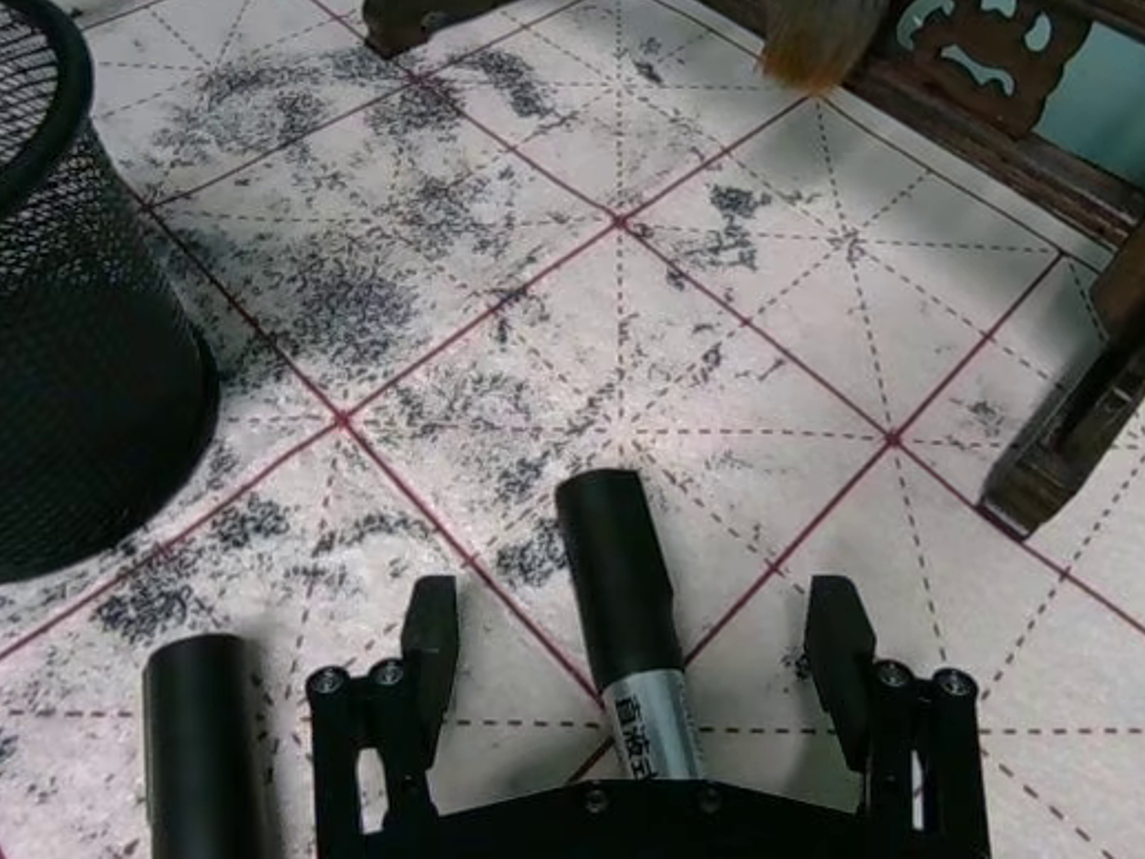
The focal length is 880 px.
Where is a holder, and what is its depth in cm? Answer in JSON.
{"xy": [23, 286], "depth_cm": 14.6}
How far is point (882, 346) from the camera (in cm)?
24.4
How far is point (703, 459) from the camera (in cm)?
21.9
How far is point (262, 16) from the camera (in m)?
0.323
